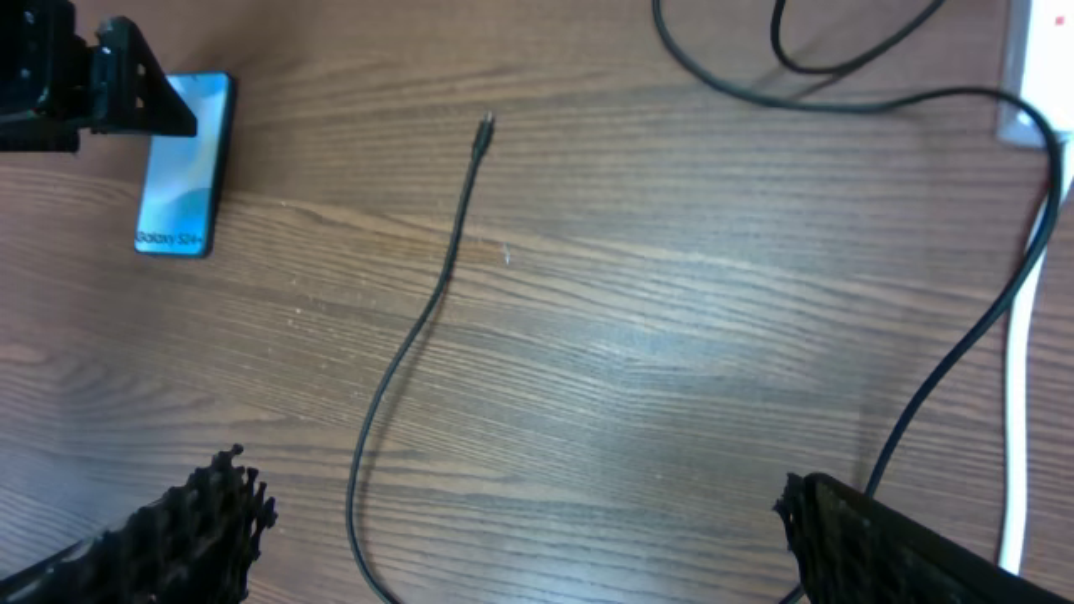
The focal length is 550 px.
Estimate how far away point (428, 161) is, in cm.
40.4
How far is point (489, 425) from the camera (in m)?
0.369
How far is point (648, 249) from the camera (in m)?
0.356
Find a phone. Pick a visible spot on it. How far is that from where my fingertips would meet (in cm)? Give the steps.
Where the fingertips would meet: pixel (531, 499), depth ≈ 9.5 cm
Phone: pixel (185, 175), depth ≈ 45.0 cm
Forward = object depth − fingertip depth = 45.0 − 9.5 = 35.5 cm
Right of the fingertips ≈ -28.8 cm
Down from the fingertips ≈ -13.8 cm
Total distance = √(forward² + right² + down²) = √(35.5² + (-28.8)² + (-13.8)²) = 47.8 cm
